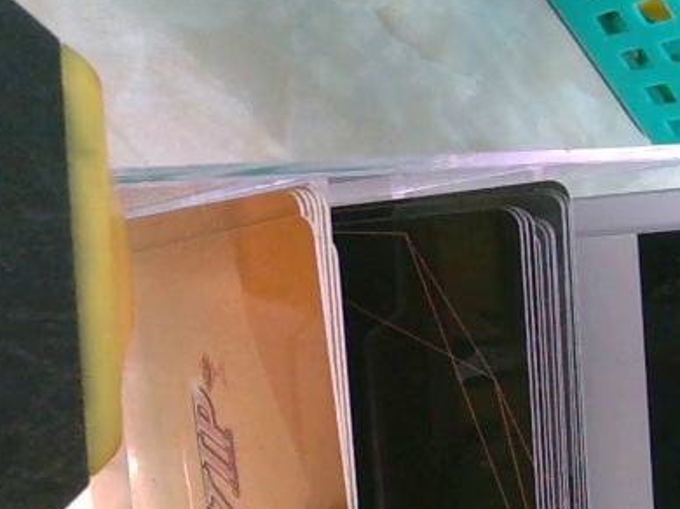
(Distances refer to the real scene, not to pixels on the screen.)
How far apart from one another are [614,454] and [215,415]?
0.207ft

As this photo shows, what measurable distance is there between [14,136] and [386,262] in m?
0.058

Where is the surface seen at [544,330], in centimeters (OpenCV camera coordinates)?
(2.8, 1.0, 9.3)

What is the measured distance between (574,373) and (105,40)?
10.4 cm

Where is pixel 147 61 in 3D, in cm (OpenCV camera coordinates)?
(-3.8, -3.8, 13.7)

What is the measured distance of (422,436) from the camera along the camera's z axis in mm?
98

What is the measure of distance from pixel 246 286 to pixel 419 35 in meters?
0.093

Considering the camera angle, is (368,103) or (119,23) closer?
(119,23)

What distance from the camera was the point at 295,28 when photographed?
5.89 inches

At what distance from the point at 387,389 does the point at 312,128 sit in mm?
71

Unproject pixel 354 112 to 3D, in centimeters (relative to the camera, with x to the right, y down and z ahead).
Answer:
(0.3, -3.1, 15.5)

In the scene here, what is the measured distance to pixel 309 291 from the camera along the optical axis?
8.5 cm

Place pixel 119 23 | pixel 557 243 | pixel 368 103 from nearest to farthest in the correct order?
1. pixel 557 243
2. pixel 119 23
3. pixel 368 103

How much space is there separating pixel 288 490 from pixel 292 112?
8.4 cm

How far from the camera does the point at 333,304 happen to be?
3.36 inches

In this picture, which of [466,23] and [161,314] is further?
[466,23]

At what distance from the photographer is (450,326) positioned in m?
0.096

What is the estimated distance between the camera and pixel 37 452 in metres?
0.050

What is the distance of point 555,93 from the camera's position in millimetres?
178

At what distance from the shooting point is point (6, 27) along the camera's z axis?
2.00 inches

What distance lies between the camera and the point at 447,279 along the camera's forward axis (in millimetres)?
96

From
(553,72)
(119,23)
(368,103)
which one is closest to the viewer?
(119,23)

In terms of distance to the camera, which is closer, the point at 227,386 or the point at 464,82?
the point at 227,386
